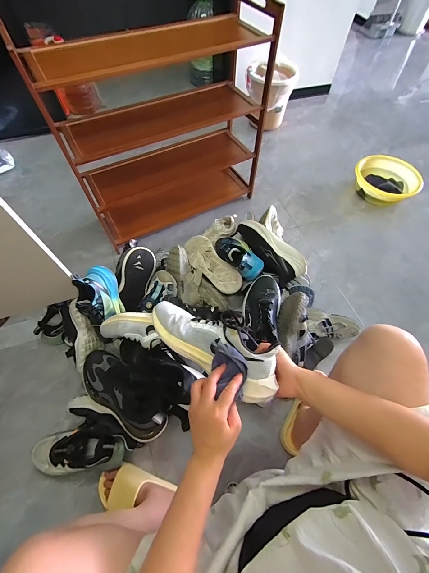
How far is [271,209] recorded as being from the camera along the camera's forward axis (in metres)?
1.055

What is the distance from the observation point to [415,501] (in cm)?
38.1

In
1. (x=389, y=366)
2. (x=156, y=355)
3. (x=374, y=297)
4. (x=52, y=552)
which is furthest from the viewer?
(x=374, y=297)

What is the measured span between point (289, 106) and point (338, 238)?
980 millimetres

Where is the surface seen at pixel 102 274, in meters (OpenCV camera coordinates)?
(-0.330, -0.036, 0.758)

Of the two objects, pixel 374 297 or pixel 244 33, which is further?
pixel 374 297

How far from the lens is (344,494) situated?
0.428m

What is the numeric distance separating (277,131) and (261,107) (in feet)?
2.206

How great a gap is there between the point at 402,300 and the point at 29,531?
54.03 inches

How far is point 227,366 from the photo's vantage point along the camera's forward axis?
0.424m

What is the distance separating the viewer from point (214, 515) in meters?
0.482

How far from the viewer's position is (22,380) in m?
0.828

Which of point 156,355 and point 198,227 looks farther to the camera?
point 198,227

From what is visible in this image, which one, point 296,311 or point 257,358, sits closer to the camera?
point 257,358

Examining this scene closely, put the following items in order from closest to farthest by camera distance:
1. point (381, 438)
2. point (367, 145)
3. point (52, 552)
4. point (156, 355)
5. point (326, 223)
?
point (52, 552)
point (381, 438)
point (156, 355)
point (326, 223)
point (367, 145)

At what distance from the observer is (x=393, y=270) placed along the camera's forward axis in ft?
3.502

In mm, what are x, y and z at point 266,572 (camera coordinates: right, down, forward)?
(64, 347, 319)

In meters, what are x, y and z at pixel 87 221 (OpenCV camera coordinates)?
(-0.555, -0.286, 1.114)

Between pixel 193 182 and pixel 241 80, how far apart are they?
777 millimetres

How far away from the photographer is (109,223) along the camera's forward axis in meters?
1.029

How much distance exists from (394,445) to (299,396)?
0.138 metres

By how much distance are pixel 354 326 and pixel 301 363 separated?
0.238 metres

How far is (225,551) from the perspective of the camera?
389 millimetres
